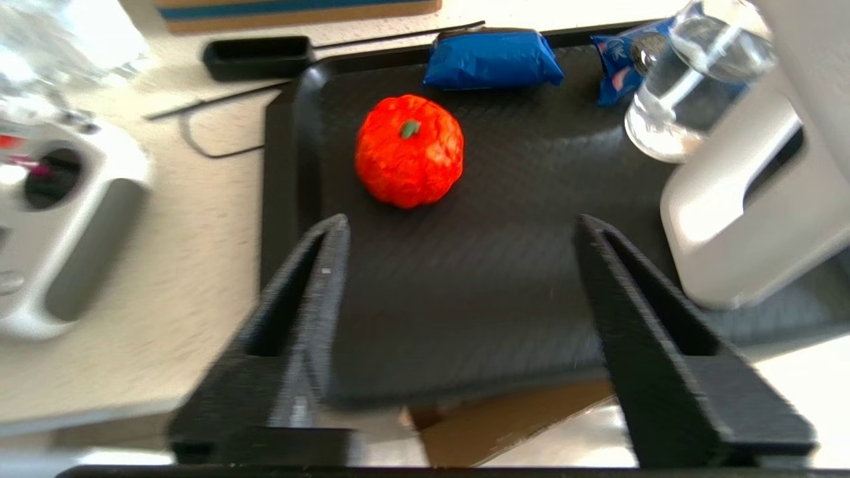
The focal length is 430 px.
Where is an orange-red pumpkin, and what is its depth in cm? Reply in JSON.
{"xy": [410, 151], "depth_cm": 28.4}
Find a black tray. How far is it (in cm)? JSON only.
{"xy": [505, 279], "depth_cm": 30.0}
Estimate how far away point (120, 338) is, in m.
0.294
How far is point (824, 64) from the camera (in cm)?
17.7
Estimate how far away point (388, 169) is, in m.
0.286
